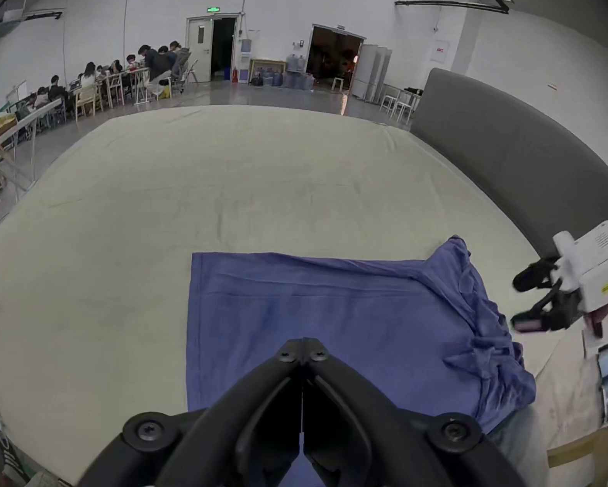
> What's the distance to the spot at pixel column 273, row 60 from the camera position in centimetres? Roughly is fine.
473
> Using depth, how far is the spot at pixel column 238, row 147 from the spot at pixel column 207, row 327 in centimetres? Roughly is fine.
56
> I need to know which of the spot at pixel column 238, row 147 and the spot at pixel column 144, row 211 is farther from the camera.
spot at pixel column 238, row 147
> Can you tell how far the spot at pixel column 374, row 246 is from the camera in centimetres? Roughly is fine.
41
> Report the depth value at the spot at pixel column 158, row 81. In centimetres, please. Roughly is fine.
280
